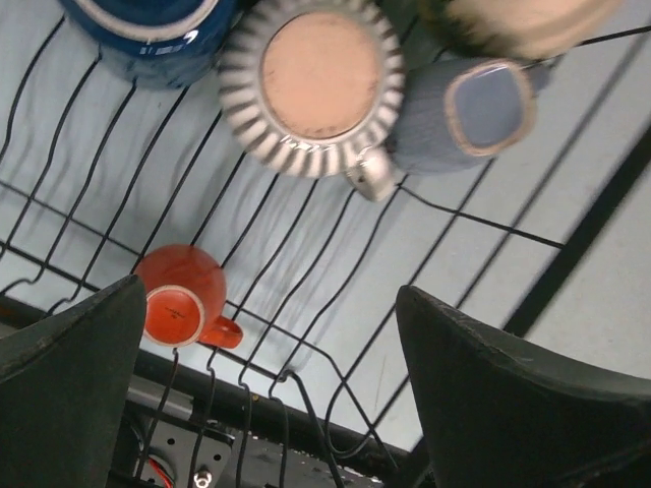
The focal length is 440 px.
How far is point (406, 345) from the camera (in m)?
0.140
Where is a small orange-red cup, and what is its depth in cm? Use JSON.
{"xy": [179, 271], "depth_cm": 26.5}
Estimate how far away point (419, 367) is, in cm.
12.7
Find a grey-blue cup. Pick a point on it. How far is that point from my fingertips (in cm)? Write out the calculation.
Where the fingertips would meet: at (268, 297), depth ≈ 14.9 cm
Grey-blue cup: at (469, 106), depth ≈ 20.9 cm
Ahead = object depth - fingertip depth = 20.9 - 14.9 = 6.0 cm
Right of the fingertips ≈ 9.6 cm
Down from the fingertips ≈ -8.5 cm
Straight-line distance = √(ahead² + right² + down²) = √(6.0² + 9.6² + (-8.5)²) = 14.2 cm
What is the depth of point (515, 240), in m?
0.352
